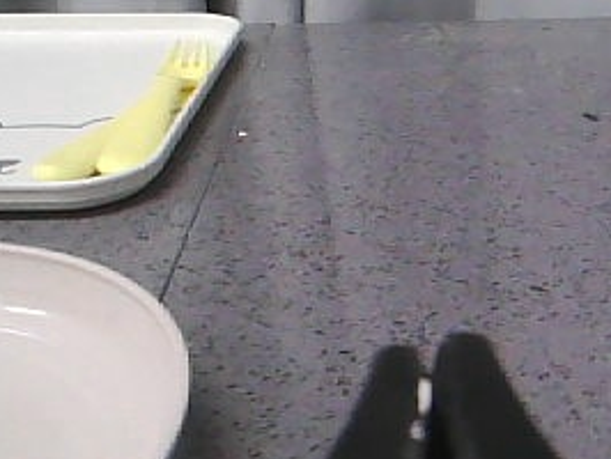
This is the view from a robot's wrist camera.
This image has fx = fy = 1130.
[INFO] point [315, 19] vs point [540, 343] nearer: point [540, 343]
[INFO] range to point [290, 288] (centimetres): 38.5
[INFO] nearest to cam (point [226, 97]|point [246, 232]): point [246, 232]
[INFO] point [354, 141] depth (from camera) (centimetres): 51.3
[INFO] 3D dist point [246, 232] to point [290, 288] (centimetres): 4.9
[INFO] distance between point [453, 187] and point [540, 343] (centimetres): 12.6
